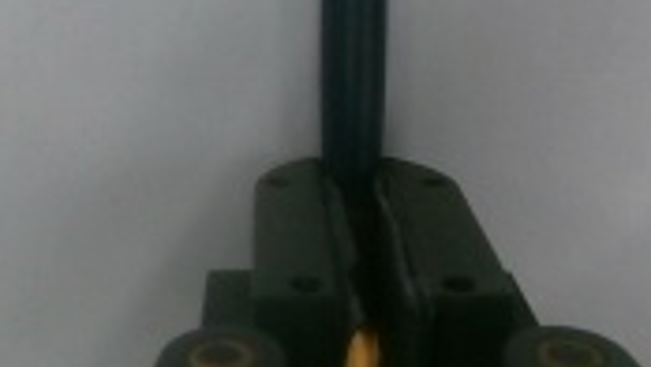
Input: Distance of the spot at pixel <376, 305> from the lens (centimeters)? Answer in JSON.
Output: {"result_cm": 8.8}
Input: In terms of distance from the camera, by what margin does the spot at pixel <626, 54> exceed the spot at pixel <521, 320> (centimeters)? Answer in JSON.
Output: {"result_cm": 3.1}
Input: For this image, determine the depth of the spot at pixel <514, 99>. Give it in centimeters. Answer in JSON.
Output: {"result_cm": 10.5}
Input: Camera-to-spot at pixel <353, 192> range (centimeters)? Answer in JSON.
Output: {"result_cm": 9.0}
